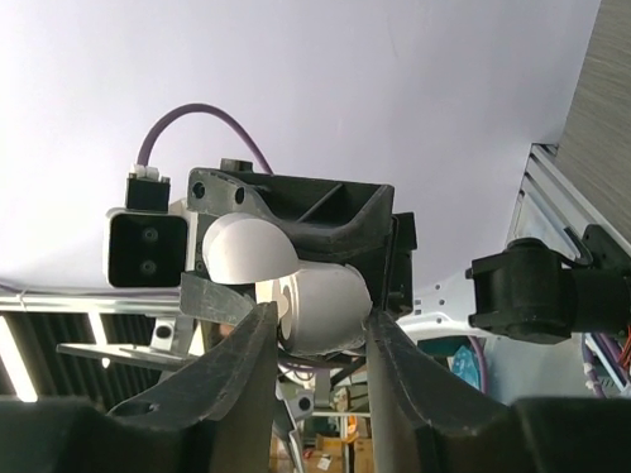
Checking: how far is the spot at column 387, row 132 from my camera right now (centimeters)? 70.7
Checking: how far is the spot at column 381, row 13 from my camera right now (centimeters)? 62.7
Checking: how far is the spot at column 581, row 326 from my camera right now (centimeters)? 43.7
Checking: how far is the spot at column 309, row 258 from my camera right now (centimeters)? 15.1
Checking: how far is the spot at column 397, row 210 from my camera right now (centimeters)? 76.9
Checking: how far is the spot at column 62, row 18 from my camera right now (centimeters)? 63.7
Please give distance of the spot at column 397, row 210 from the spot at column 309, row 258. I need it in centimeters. 63.3
